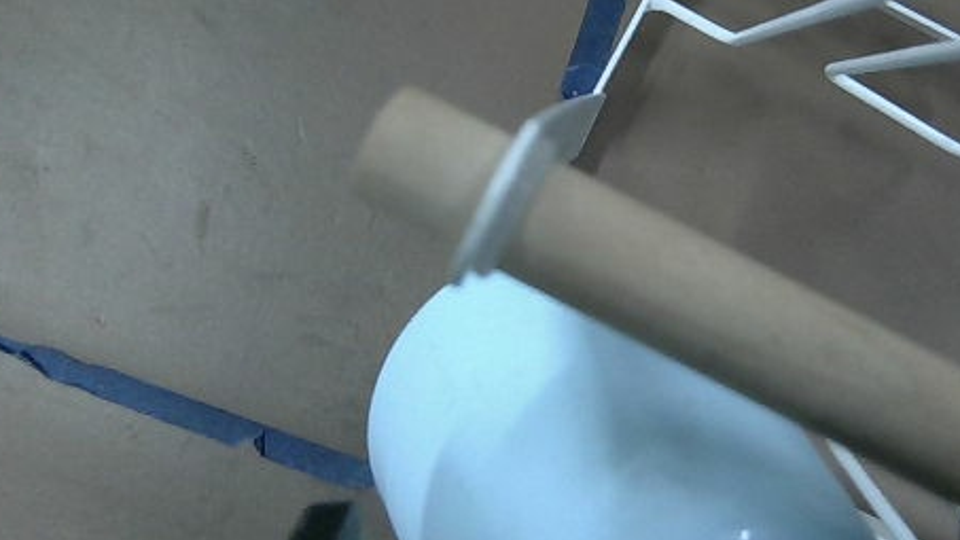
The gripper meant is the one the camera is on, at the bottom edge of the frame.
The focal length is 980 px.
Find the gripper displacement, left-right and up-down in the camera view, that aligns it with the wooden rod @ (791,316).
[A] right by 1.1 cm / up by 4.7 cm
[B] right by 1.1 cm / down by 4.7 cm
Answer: A
